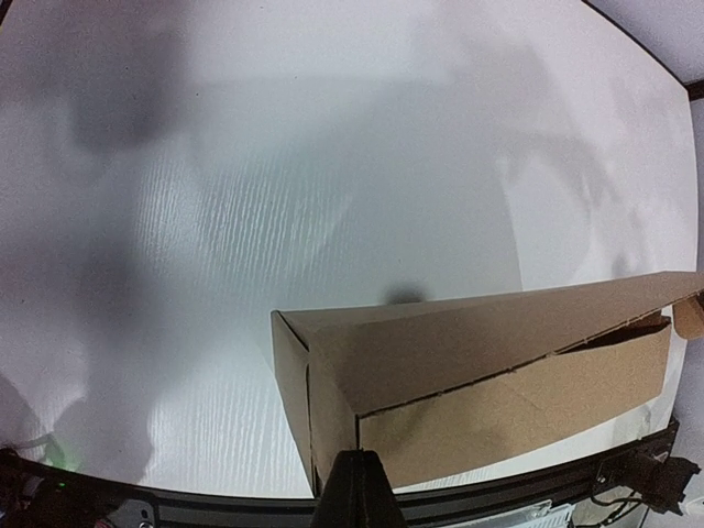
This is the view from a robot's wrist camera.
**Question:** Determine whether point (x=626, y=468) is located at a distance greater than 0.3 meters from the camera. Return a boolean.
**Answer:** true

